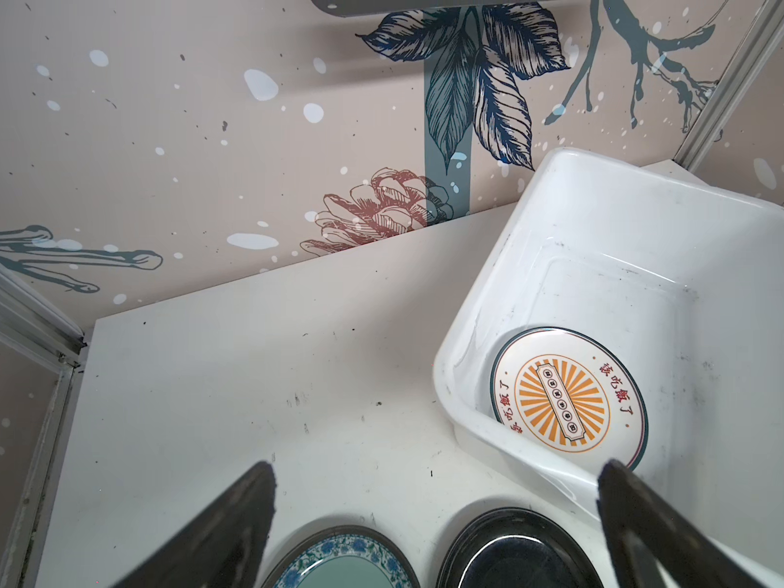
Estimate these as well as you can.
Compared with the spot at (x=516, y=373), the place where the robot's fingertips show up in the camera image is lower.
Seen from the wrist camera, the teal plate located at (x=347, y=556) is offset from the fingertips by 7.9 cm left.
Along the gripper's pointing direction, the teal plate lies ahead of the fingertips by 10.7 cm.
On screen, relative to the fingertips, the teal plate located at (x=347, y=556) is lower.
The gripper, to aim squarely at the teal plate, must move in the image down.
